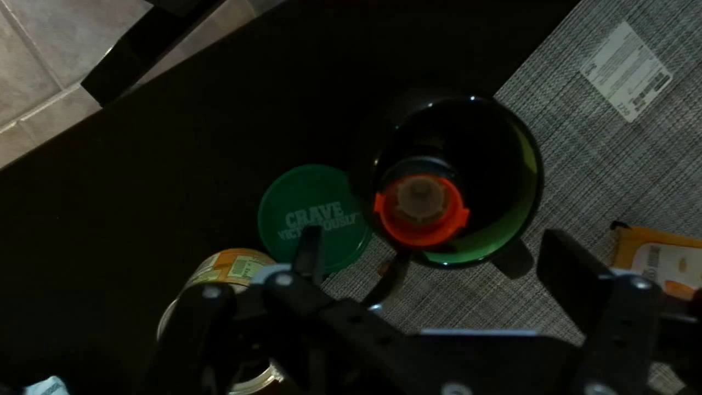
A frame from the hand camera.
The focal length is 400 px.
Judging from the image, how far is the green lid near (316, 216) from the red-lidded jar near (420, 204)?
1) 21.4 cm 2) 13.9 cm
Answer: 2
camera-to-green lid near (316, 216) minus camera-to-red-lidded jar near (420, 204)?
1) 12.4 cm 2) 5.8 cm
Answer: 1
How far from the camera would you say point (202, 327) is?
1) 5.9 cm 2) 9.3 cm 3) 14.7 cm
Answer: 2
Depth of point (630, 84) from the viewer?
1) 31.5 cm 2) 19.7 cm
Answer: 1
Camera-to-point (7, 294) range?
1) 32.0 cm 2) 106.5 cm 3) 58.4 cm 4) 17.5 cm
Answer: 1
Which is further off, point (339, 289) or point (308, 352)?
1) point (308, 352) 2) point (339, 289)
Answer: 2
Guess how far point (112, 212) is from the lens.
1) 30.9 cm 2) 3.5 cm 3) 15.0 cm 4) 7.3 cm
Answer: 1
